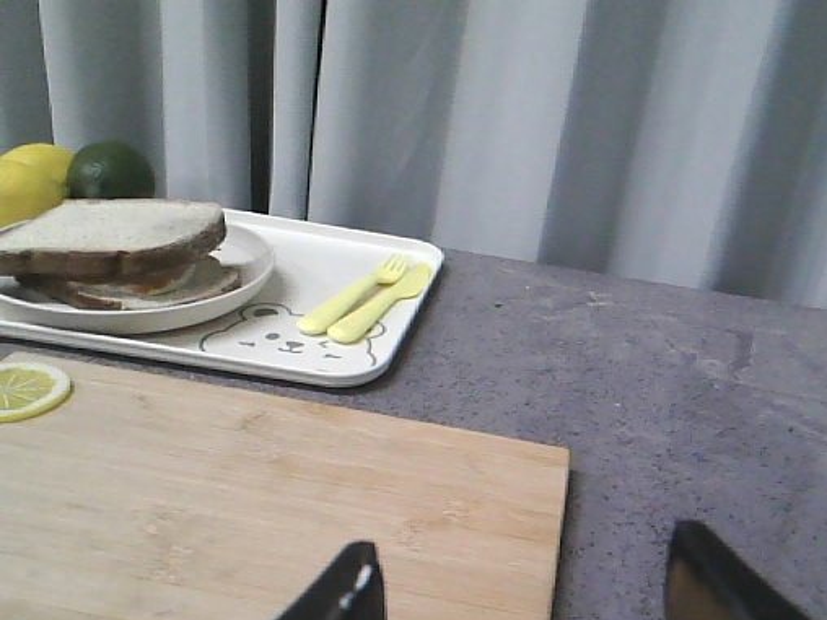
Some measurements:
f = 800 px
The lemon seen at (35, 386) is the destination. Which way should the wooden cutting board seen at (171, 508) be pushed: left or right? Left
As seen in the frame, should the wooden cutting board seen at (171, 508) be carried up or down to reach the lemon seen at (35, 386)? Up
